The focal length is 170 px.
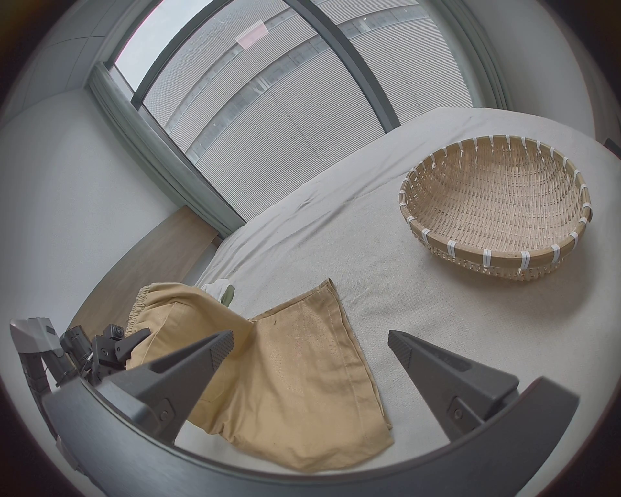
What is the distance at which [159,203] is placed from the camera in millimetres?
1071

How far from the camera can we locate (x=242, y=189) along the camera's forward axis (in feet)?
4.17

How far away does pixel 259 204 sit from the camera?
1.33m

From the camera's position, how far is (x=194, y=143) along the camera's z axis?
105.4 cm

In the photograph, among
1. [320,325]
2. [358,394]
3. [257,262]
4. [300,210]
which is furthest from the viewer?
[300,210]

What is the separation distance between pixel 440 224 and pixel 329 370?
270 millimetres

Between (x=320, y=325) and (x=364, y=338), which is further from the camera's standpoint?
(x=320, y=325)

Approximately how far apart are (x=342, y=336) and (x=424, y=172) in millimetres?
300

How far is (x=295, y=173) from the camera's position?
1184mm

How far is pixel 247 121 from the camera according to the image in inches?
38.60

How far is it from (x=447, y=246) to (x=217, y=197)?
1.46m

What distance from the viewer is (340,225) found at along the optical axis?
1.377 ft

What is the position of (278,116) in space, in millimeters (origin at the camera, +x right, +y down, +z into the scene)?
(-217, -914, 961)

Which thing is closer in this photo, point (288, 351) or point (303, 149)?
point (288, 351)

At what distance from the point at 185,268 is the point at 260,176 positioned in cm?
87.0

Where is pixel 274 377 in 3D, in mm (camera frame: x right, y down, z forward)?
(-56, 206, 225)

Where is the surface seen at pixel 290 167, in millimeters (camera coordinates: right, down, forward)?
(-144, -604, 1161)

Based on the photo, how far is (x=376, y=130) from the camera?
38.67 inches

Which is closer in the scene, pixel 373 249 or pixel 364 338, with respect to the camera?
pixel 364 338

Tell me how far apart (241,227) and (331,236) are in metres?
1.10

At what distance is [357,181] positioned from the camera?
55.9cm

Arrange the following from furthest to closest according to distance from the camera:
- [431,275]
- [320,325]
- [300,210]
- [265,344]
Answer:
[300,210] → [265,344] → [320,325] → [431,275]

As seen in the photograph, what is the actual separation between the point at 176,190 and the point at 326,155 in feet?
4.02
